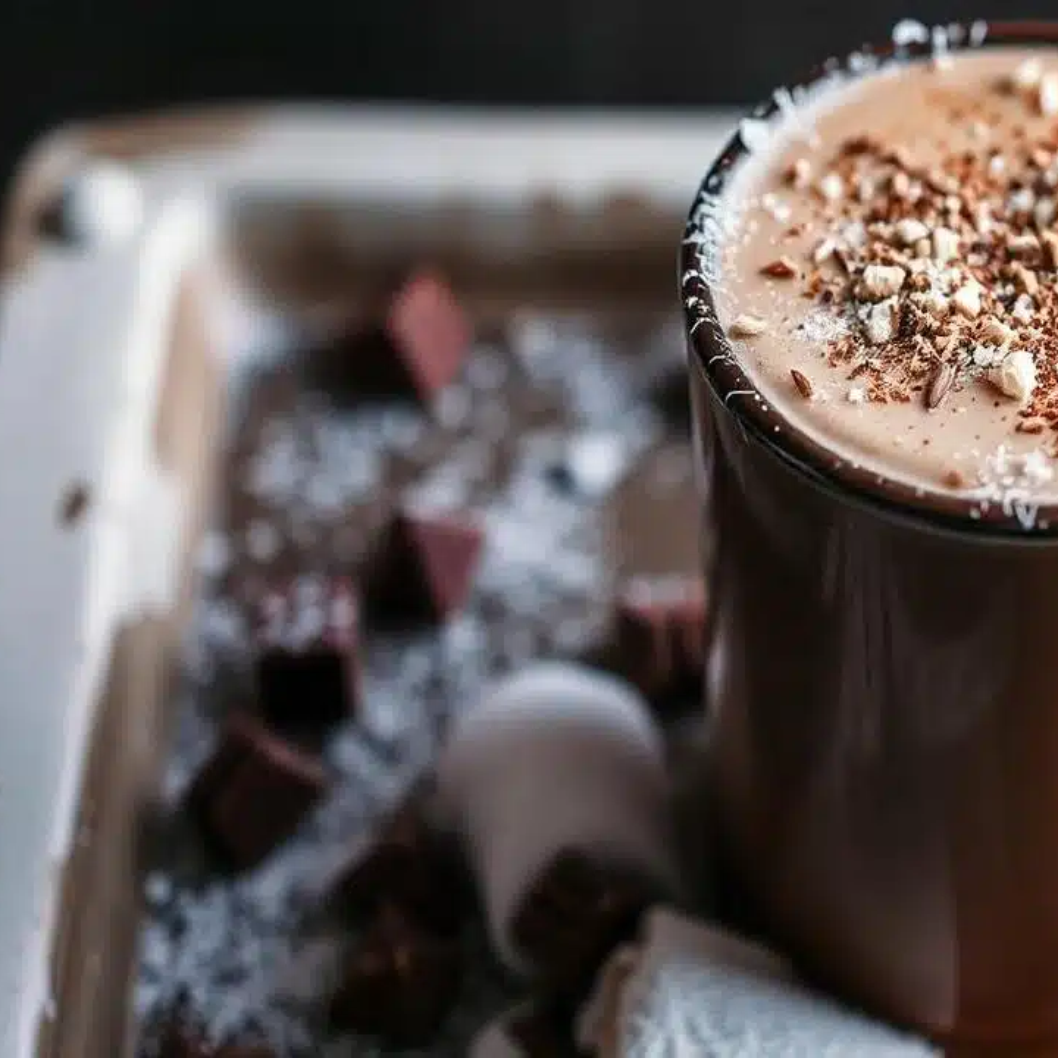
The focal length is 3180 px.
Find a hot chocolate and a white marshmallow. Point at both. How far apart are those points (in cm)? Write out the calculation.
Hot chocolate: pixel (1029, 274), depth: about 39.4 cm
White marshmallow: pixel (720, 1002), depth: about 42.3 cm
Offset across the image: about 10.2 cm
Depth offset = 42.3 - 39.4 = 2.9 cm
Total distance = sqrt(offset across the image^2 + depth offset^2) = sqrt(10.2^2 + 2.9^2) = 10.6 cm
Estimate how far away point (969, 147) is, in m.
0.41
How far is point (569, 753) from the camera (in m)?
0.46
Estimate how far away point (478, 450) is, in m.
0.52
